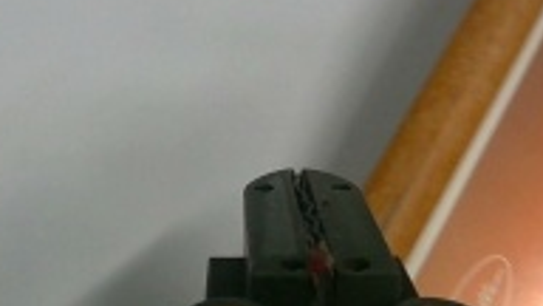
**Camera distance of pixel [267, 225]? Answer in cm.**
I'd say 9.2cm.

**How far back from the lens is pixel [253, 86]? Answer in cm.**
Maybe 16.6cm.

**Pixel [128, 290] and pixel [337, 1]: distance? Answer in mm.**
They're about 109mm apart.

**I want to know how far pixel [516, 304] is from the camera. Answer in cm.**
It's roughly 10.8cm from the lens.

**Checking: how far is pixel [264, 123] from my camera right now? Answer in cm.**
I'd estimate 16.0cm.

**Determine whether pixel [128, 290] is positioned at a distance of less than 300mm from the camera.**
Yes.

